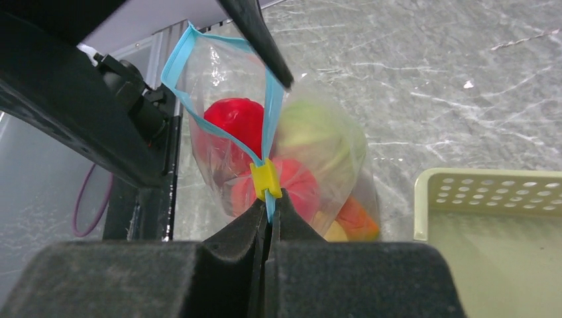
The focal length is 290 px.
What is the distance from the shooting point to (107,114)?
0.104m

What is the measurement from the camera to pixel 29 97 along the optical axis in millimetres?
82

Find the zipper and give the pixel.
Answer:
(268,112)

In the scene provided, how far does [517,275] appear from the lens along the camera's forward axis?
263 millimetres

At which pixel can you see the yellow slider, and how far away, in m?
(266, 180), 0.114 m

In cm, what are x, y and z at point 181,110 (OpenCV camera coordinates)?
(-19.1, -8.7, 52.5)

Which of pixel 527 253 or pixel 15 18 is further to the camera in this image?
pixel 527 253

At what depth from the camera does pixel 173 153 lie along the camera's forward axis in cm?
47.5

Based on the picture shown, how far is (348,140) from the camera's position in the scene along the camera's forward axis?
248mm

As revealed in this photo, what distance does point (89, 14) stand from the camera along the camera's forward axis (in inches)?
4.70

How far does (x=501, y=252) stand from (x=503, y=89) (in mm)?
201

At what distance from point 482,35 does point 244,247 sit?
469 millimetres

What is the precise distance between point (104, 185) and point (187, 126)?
0.174 meters

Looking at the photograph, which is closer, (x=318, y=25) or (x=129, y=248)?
(x=129, y=248)

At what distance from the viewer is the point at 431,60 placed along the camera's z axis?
402 mm

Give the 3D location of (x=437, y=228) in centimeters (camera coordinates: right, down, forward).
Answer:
(15.8, 7.5, 30.0)

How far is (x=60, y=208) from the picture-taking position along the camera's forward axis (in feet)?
1.643

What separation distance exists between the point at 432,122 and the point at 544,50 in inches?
6.51
